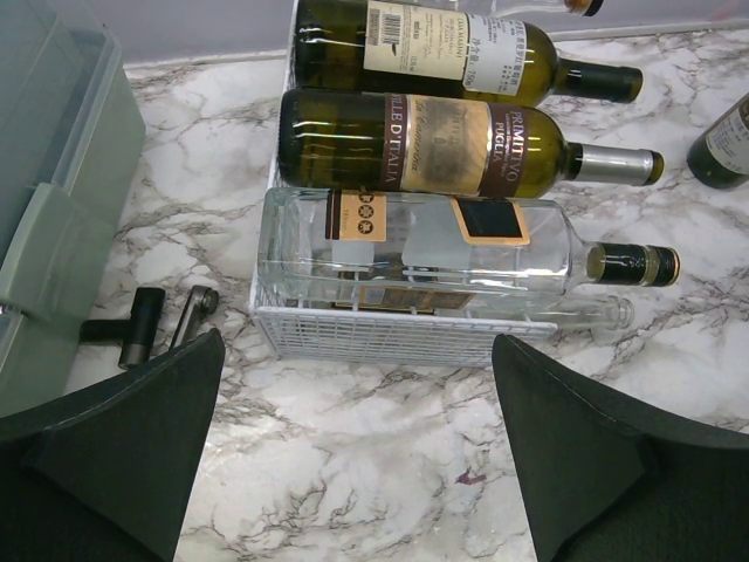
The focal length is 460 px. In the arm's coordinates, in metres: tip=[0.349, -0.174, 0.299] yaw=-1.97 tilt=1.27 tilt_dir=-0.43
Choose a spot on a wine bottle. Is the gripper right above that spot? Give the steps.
Wine bottle: at (342, 139)
Where the gripper would land: (340, 429)
Offset right in the picture: about -0.007 m
Offset up in the picture: about 0.172 m
Picture right, in the arm's axes = (cos(yaw), sin(yaw)) = (cos(-1.97), sin(-1.97)) = (-0.389, -0.921)
Picture up, in the arm's axes = (-sin(yaw), cos(yaw)) = (0.921, -0.389)
Move = offset right * picture right + offset up * picture up = -0.007 * (-0.389, -0.921) + 0.172 * (0.921, -0.389) = (0.161, -0.060) m
Target = tip + move = (0.349, -0.174) + (0.161, -0.060) = (0.510, -0.234) m
Length of the move = sqrt(0.161^2 + (-0.060)^2) = 0.172 m
Lined up (within 0.02 m)? 0.172 >= 0.02, so no
